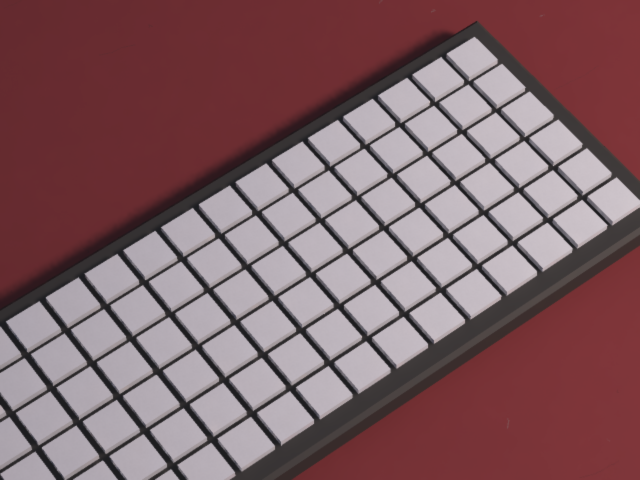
Q1. How far does the camera sit from point (326, 330) (meters)?
A1. Approximately 0.818 m.

Q2. Can you estimate how far the keyboard near (315, 281) is from point (210, 327) (meters)?
A2. My estimate is 0.049 m.

Q3. How far does the camera sit from point (310, 369) (meters)?
A3. 0.808 m from the camera.

Q4. what is distance of the keyboard near (315, 281) to the camera
Report lengths in meters.
A4. It's about 0.834 m away.

